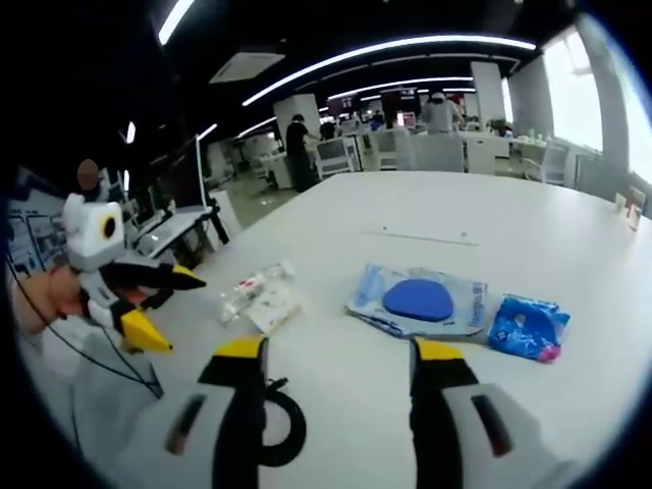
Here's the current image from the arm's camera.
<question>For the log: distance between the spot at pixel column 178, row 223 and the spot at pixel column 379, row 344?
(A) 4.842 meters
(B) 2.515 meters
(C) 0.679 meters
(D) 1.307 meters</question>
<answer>C</answer>
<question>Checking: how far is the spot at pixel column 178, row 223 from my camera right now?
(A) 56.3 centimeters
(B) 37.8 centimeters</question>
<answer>A</answer>
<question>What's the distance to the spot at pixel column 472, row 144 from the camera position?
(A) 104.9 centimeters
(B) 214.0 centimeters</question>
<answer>B</answer>
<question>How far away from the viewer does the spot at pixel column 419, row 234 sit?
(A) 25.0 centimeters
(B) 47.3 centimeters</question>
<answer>B</answer>
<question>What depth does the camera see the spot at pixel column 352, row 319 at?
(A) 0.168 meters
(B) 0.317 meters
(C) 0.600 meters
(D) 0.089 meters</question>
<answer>B</answer>
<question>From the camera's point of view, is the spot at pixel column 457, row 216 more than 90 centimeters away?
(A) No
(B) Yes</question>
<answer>A</answer>
